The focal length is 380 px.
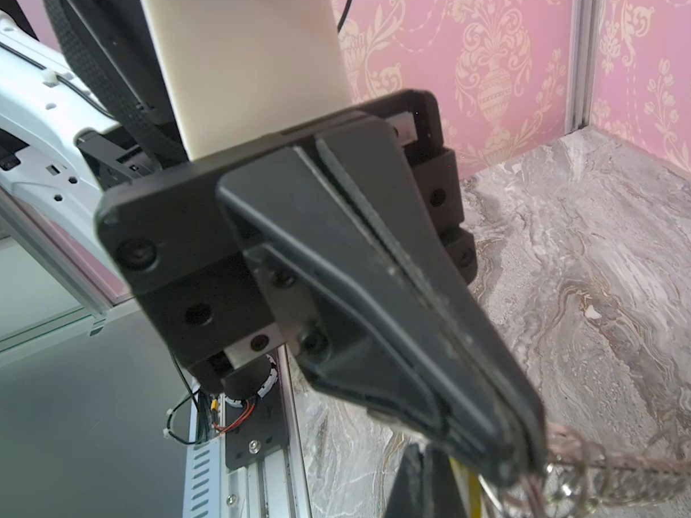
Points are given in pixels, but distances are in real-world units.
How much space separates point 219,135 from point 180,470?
0.49 m

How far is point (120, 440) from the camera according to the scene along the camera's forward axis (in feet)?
1.85

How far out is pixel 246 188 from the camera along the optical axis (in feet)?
0.30

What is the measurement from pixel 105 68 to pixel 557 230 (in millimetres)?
588

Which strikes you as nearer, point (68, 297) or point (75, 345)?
point (75, 345)

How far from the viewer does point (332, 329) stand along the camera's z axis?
108 millimetres

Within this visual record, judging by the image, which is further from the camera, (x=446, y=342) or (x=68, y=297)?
(x=68, y=297)

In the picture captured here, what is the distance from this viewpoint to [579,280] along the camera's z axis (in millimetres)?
488

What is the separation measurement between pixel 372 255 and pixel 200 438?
1.722ft

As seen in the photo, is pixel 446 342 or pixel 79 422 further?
pixel 79 422

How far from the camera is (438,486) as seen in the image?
0.249ft

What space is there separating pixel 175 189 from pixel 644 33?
0.82 meters

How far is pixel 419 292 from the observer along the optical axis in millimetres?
68

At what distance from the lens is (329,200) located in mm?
84

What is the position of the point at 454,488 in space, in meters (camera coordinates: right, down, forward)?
(0.022, 0.043, 0.075)

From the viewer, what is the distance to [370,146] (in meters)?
0.09

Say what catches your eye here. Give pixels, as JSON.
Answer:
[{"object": "keyring", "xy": [615, 480]}]

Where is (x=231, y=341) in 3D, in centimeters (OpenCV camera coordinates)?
(-3.2, 2.2, 12.3)
